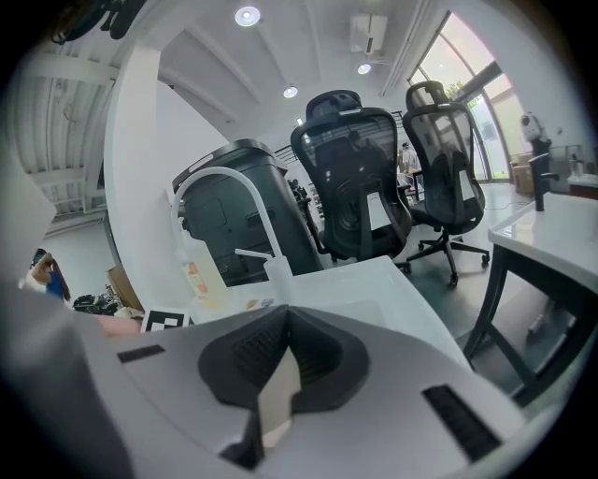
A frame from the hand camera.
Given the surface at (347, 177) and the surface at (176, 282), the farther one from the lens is the surface at (347, 177).
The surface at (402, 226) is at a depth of 0.598 m.
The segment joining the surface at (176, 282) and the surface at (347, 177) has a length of 0.864 m.
